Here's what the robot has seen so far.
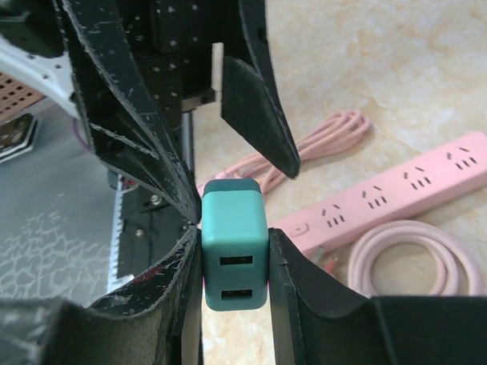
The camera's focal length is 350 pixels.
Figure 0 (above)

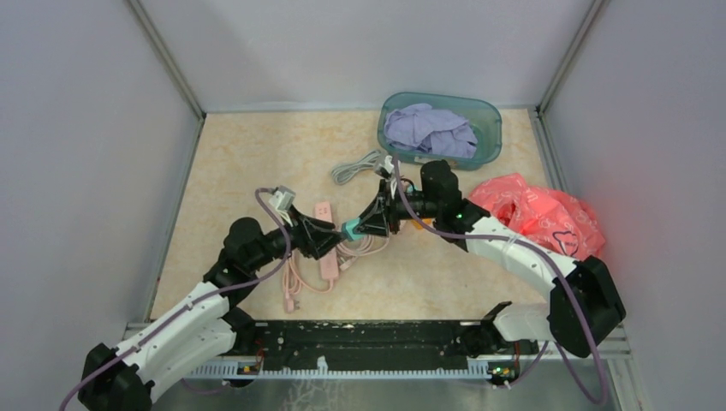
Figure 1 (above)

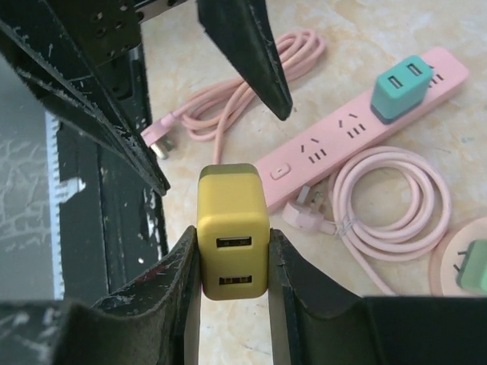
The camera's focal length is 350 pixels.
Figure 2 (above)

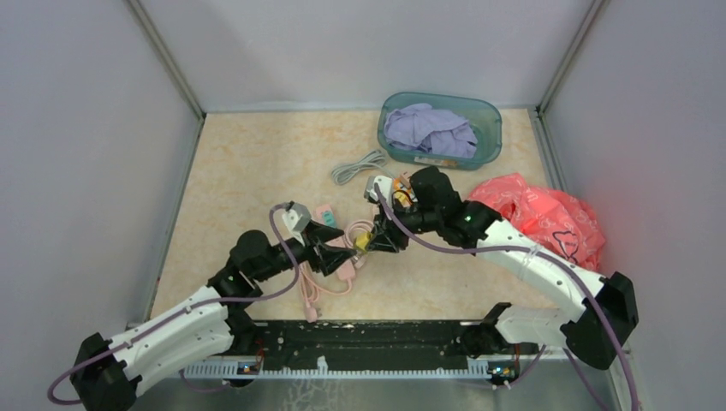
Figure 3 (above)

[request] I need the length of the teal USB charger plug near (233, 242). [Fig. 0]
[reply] 54 mm.
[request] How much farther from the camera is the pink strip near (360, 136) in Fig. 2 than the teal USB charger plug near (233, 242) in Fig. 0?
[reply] 186 mm.
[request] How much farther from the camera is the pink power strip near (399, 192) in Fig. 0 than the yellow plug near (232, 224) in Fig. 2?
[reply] 200 mm.
